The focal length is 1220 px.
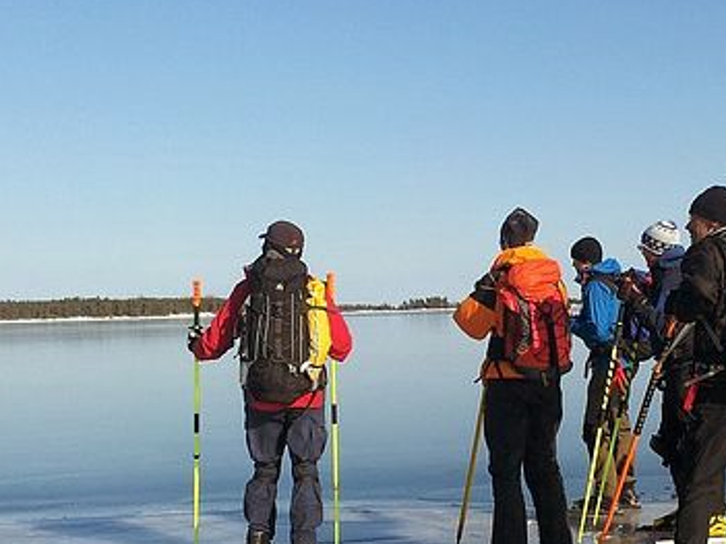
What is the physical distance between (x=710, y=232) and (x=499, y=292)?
1.40 metres

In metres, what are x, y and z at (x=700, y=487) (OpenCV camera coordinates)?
(1.48, 0.95, 5.26)

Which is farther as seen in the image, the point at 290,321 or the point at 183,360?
the point at 183,360

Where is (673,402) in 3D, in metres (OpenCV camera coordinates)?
(1.55, 0.66, 6.02)

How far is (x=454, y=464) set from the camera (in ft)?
40.0

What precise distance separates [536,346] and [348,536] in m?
2.32

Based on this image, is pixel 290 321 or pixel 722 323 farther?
pixel 290 321

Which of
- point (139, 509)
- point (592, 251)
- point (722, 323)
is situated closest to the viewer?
point (722, 323)

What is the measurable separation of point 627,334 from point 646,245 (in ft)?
2.79

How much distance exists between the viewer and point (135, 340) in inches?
1893

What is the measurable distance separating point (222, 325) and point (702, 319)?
265cm

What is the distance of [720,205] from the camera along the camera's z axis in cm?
534

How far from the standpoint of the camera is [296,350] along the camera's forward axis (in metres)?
6.44

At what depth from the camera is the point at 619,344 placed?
726cm

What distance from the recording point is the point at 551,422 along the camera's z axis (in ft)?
21.8

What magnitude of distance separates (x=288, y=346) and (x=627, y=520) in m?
3.01

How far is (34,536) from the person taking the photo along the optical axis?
28.2 feet

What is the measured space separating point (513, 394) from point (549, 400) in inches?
8.0

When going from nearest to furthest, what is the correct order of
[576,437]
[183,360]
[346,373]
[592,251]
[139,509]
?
[592,251] < [139,509] < [576,437] < [346,373] < [183,360]

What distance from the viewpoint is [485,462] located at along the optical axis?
12.4 metres

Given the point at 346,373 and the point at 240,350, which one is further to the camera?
the point at 346,373

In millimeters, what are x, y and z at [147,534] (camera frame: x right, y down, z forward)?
(-1419, 1756, 8450)

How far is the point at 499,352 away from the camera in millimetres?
6516
